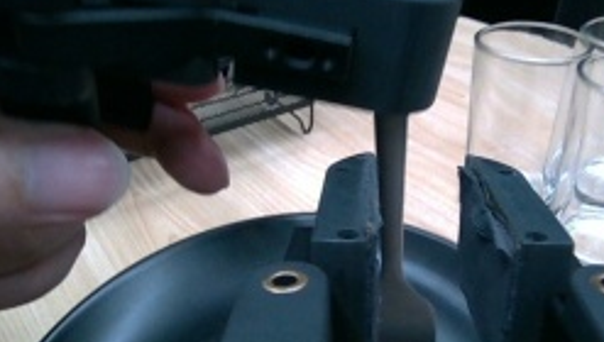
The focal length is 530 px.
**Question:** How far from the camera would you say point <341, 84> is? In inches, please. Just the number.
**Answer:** 3.5

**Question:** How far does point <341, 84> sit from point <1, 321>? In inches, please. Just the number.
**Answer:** 10.7

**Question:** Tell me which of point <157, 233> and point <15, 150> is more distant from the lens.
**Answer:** point <157, 233>

